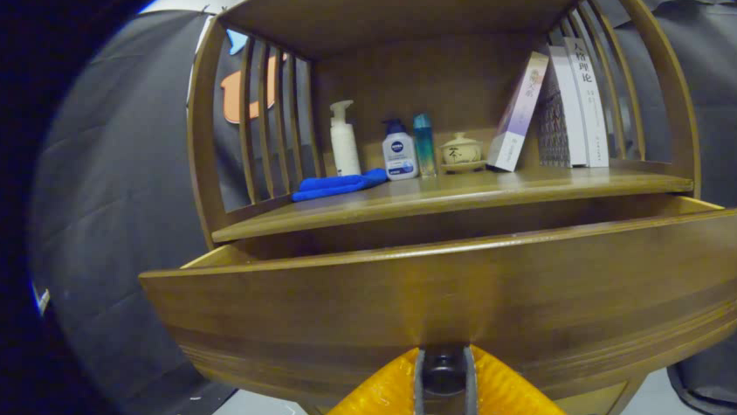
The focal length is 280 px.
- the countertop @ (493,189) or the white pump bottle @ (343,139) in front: the countertop
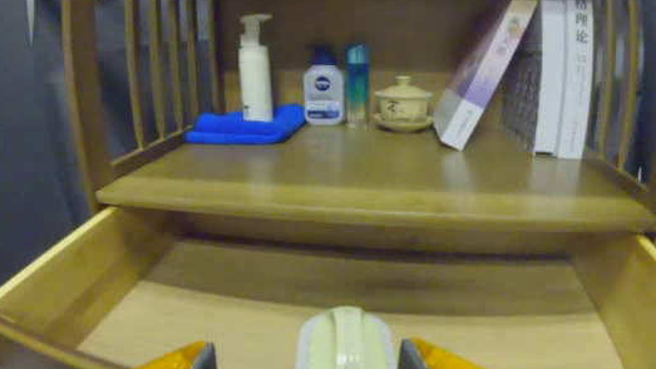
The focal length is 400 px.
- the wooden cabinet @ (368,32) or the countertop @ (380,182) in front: the countertop
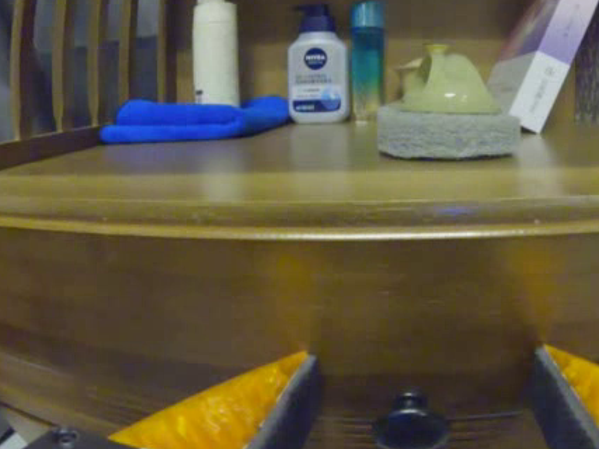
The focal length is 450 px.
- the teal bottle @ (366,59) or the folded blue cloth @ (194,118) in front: the folded blue cloth
